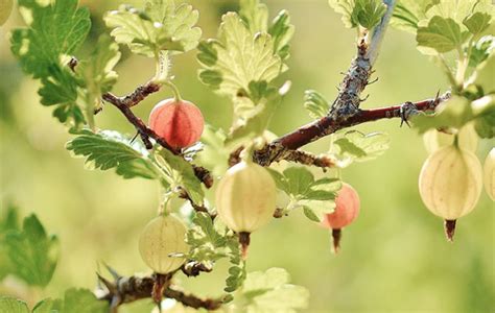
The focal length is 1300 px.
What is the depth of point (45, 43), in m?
0.366
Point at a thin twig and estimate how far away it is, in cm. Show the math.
Position in the image: (333, 126)
Endpoints: (254, 155), (448, 93)
Apparent size = √((448 − 254)² + (155 − 93)²) = 204 px
Real size ≈ 6.0 cm
Depth = focal length × real size ÷ apparent size = 1300 × 6.0 ÷ 204 = 38.2 cm
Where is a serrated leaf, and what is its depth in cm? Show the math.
Position in the image: (113, 154)
Endpoints: (71, 140), (158, 173)
Apparent size = √((158 − 71)² + (173 − 140)²) = 93 px
Real size ≈ 2.8 cm
Depth = focal length × real size ÷ apparent size = 1300 × 2.8 ÷ 93 = 39.1 cm
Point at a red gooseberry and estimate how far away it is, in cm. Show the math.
Position in the image: (343, 213)
Endpoints: (334, 250), (351, 187)
Apparent size = √((351 − 334)² + (250 − 187)²) = 65 px
Real size ≈ 2.1 cm
Depth = focal length × real size ÷ apparent size = 1300 × 2.1 ÷ 65 = 42.0 cm
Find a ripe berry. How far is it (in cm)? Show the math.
Position in the image: (245, 199)
Endpoints: (244, 256), (249, 162)
Apparent size = √((249 − 244)² + (256 − 162)²) = 94 px
Real size ≈ 2.6 cm
Depth = focal length × real size ÷ apparent size = 1300 × 2.6 ÷ 94 = 36.0 cm
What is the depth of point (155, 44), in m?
0.378
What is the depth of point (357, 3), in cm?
39.3
